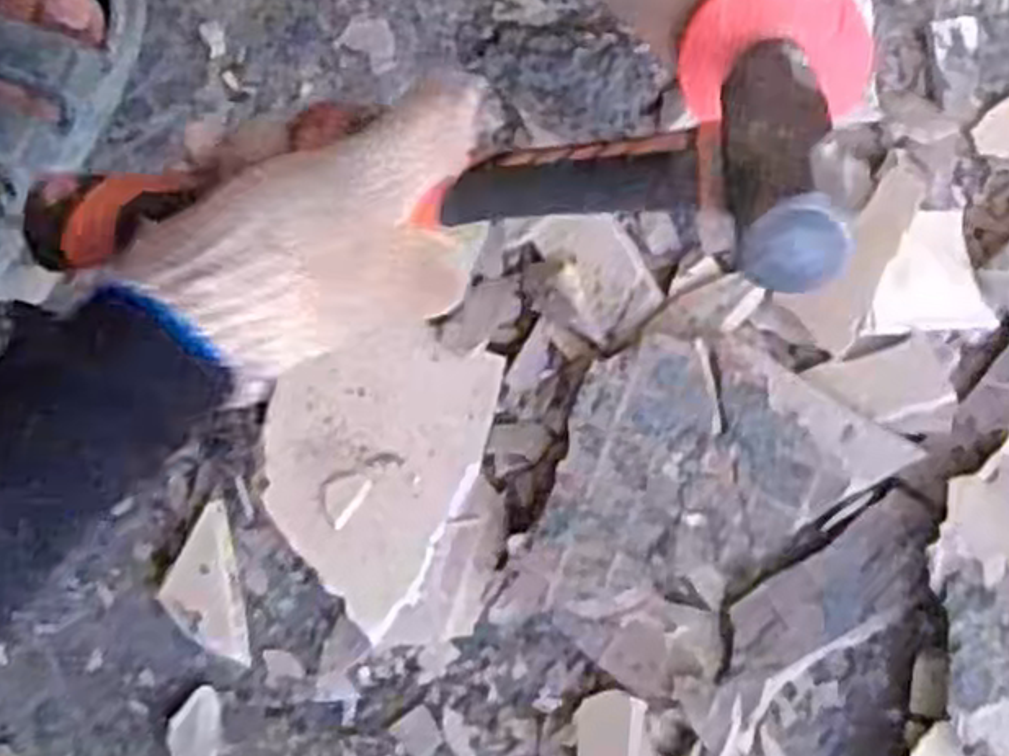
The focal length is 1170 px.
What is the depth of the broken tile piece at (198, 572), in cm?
53.0
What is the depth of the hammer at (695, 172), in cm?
39.6
